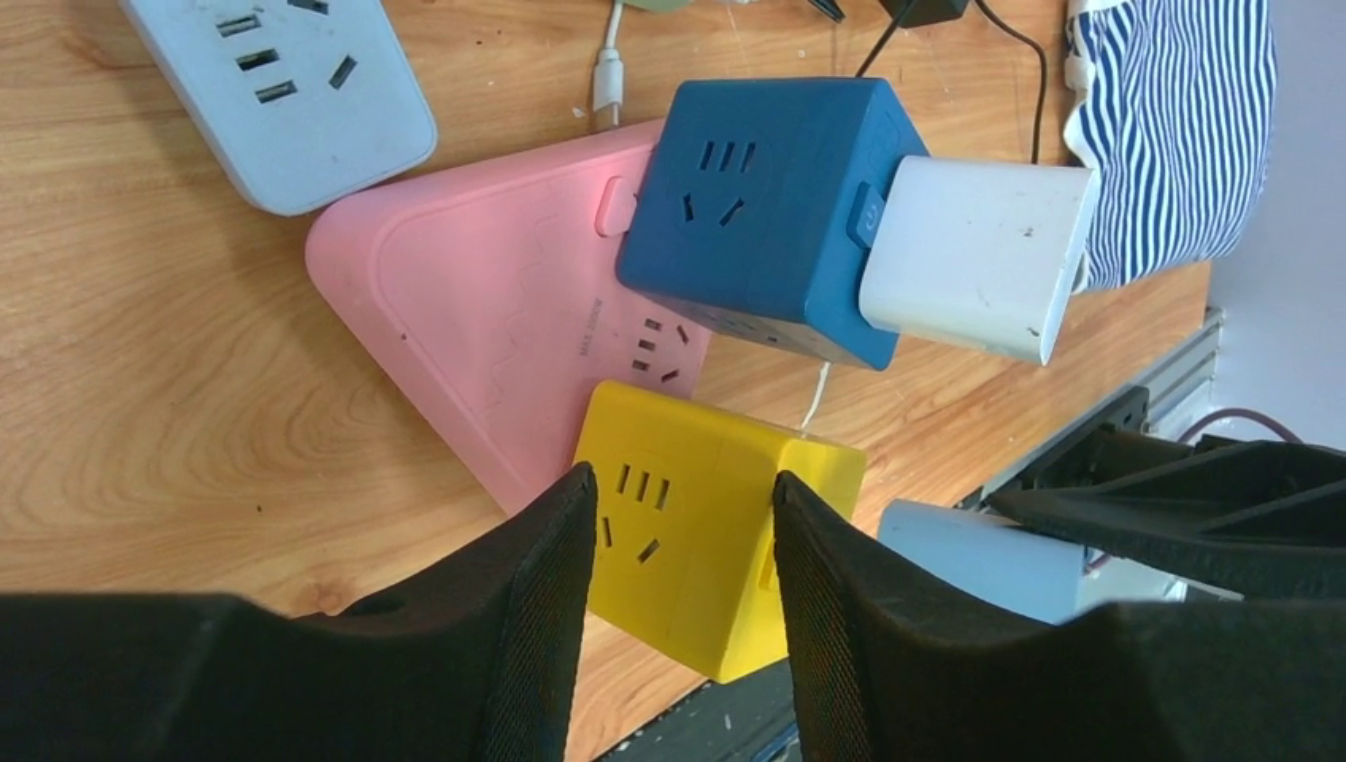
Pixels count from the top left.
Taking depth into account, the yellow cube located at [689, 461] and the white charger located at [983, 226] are 8.5 cm apart.
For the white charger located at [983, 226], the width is 4.3 cm.
